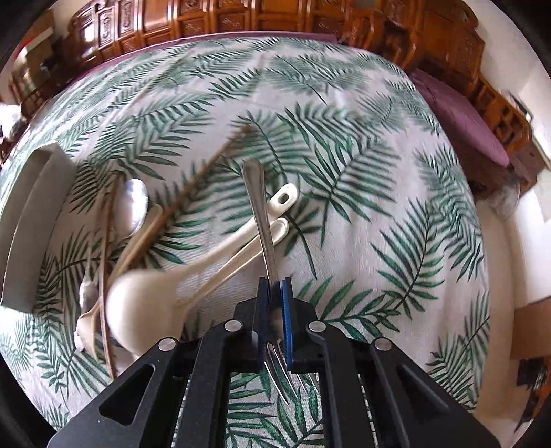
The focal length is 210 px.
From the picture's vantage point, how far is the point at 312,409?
0.106 metres

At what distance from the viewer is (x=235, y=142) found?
7.50 inches

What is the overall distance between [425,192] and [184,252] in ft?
0.767

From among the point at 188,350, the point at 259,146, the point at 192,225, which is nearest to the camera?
the point at 188,350

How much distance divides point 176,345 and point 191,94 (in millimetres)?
294

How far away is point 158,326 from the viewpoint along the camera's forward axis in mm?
109

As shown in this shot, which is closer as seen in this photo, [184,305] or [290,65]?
[184,305]

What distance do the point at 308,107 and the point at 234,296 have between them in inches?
8.65

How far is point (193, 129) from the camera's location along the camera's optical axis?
199 mm

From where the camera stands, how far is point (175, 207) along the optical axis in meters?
0.161

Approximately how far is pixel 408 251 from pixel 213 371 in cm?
16.7

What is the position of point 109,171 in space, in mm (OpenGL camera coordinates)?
(-184, 69, -177)

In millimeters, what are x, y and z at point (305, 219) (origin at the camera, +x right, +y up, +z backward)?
(24, 11, -161)

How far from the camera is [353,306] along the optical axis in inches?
5.36

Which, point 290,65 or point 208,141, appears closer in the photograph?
point 208,141

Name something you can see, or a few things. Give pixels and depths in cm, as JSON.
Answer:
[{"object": "metal fork", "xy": [260, 214], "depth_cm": 14.2}]

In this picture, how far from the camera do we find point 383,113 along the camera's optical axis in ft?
0.751

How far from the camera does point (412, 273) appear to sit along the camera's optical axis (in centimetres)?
14.6
